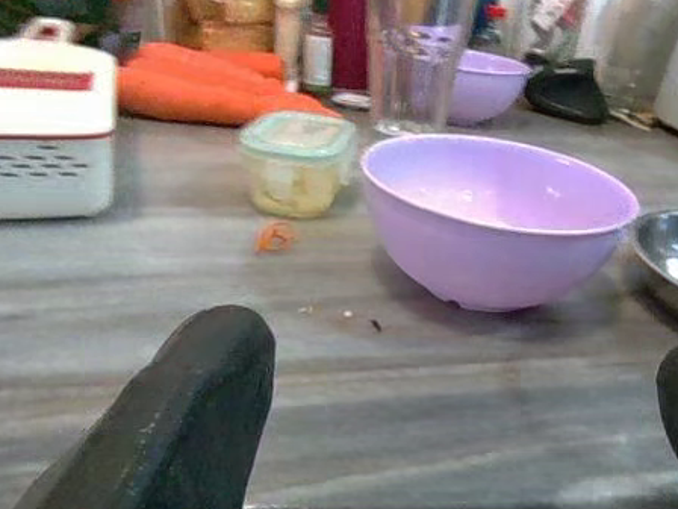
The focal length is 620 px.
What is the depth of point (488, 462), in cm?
23.2
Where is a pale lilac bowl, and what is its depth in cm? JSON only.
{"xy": [482, 226], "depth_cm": 26.1}
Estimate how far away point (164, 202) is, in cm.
39.0
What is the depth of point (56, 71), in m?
0.392
